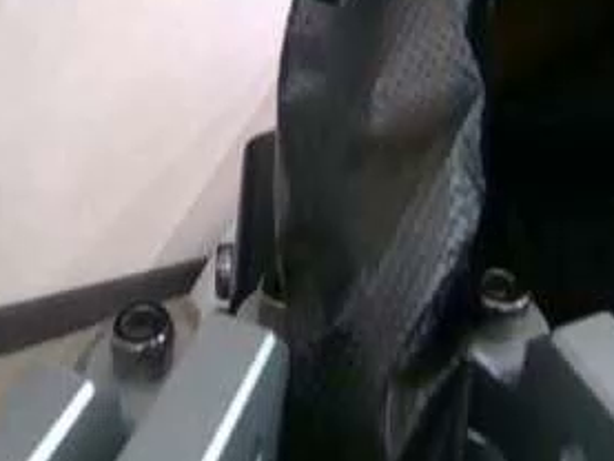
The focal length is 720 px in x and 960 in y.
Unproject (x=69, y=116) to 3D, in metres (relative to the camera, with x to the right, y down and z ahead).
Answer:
(-0.221, -0.080, 0.656)

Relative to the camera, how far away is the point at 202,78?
84.8cm

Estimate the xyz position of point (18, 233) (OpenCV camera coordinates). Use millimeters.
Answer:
(-281, 2, 694)

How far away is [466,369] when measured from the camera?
9.4 centimetres

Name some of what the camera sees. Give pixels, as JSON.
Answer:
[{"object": "film", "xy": [391, 247]}]

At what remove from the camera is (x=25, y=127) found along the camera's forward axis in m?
0.609

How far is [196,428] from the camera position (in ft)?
0.249

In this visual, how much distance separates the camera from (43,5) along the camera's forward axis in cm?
54.3

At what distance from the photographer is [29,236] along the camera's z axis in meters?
0.715

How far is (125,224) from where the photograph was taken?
0.892 meters

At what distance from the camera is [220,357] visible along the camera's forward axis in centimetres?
8.5
